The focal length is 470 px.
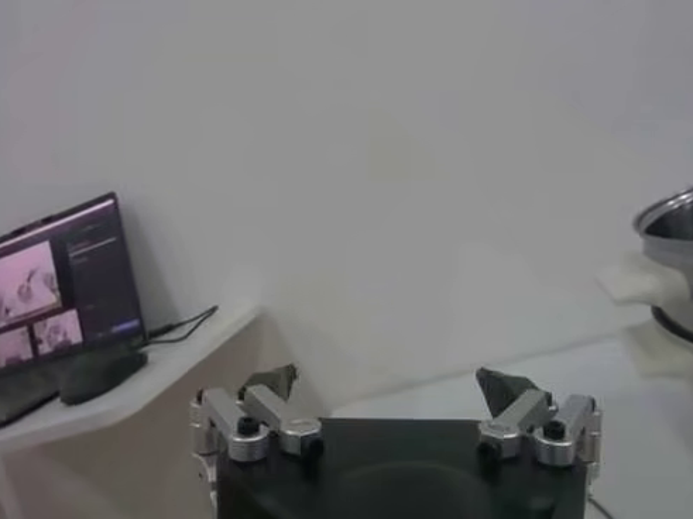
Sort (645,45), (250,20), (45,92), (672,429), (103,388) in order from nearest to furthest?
(672,429) < (103,388) < (645,45) < (250,20) < (45,92)

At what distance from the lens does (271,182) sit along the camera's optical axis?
73.8 cm

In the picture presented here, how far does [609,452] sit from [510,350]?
0.256 meters

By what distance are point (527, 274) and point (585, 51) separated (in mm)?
313

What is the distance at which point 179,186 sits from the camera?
77.6 centimetres

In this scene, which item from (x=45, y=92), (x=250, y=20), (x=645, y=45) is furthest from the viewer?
(x=45, y=92)

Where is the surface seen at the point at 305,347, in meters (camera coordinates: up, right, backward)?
(-0.145, -0.067, -0.772)

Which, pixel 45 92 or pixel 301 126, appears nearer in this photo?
pixel 301 126

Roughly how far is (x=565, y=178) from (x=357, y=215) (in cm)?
30.4

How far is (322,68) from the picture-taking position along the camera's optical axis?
0.689 metres

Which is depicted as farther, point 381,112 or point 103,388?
point 381,112

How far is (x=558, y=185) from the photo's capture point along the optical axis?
2.103 ft

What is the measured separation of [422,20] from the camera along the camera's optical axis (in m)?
0.645

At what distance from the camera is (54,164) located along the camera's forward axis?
82.4cm

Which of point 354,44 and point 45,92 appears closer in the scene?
point 354,44

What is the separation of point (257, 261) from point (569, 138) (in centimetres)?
50.4

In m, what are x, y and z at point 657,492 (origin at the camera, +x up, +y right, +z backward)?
(-0.200, 0.266, -0.380)

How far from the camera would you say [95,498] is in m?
0.929

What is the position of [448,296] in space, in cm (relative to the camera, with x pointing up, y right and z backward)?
(-5.7, 15.6, -70.4)

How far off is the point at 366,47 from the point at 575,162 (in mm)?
339

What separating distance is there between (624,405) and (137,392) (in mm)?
534

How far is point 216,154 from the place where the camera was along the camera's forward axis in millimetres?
751

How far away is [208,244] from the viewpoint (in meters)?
0.781
